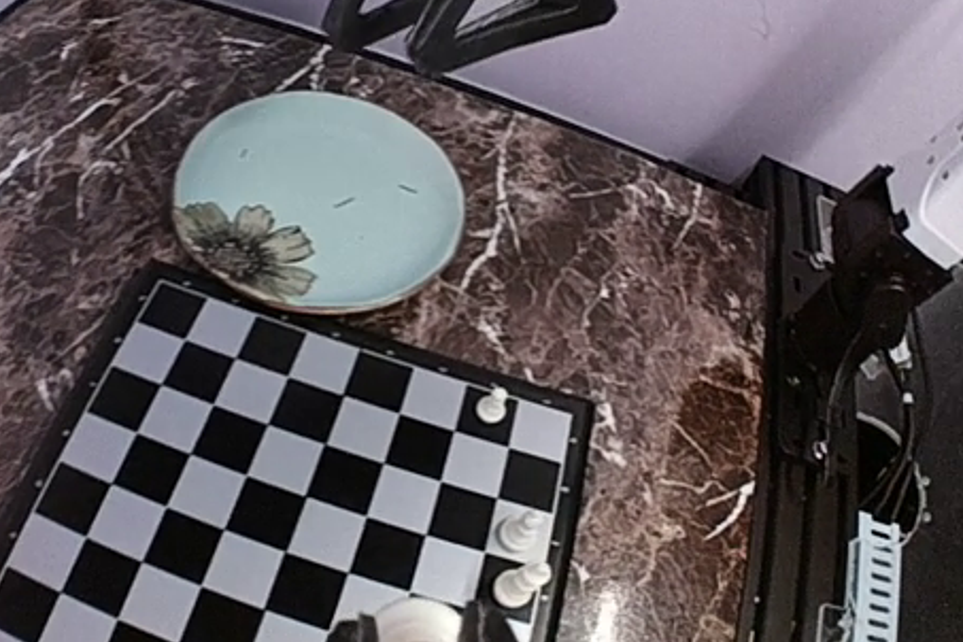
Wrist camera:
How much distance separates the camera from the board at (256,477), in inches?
14.1 in.
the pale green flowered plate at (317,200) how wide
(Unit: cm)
19.2 cm.
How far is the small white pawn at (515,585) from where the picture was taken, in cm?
31.7 cm.
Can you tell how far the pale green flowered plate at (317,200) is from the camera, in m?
0.492 m.
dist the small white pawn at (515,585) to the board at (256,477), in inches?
5.5 in.
